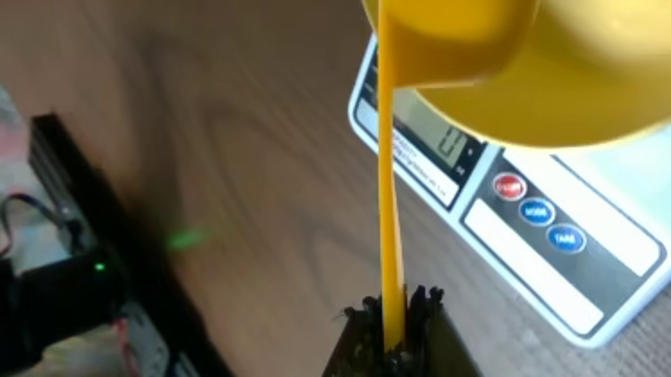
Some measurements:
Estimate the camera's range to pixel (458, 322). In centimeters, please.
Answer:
28.1 centimeters
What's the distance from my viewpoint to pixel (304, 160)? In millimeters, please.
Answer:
337 millimeters
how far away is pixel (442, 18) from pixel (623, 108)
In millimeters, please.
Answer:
58 millimeters
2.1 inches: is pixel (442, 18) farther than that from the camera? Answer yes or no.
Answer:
Yes
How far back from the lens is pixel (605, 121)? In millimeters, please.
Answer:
136 millimeters
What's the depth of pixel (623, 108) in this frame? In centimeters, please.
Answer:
13.8 centimeters
